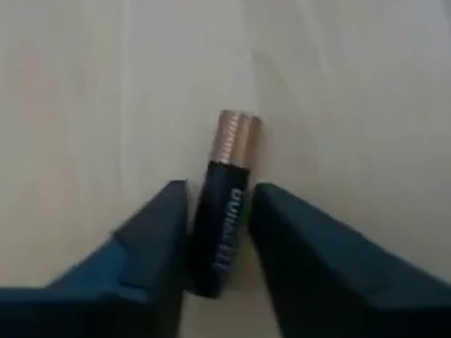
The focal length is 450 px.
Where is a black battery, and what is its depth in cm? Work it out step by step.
Position in the image: (220, 232)
Endpoints: (203, 297), (241, 112)
Size in the image = √((241 − 203)² + (297 − 112)²) = 189 px
True size ≈ 3.7 cm
Distance = focal length × true size ÷ size in the image = 450 × 3.7 ÷ 189 = 8.8 cm
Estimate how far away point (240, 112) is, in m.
0.09
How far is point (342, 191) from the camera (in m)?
0.09
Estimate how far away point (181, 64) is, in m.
0.10
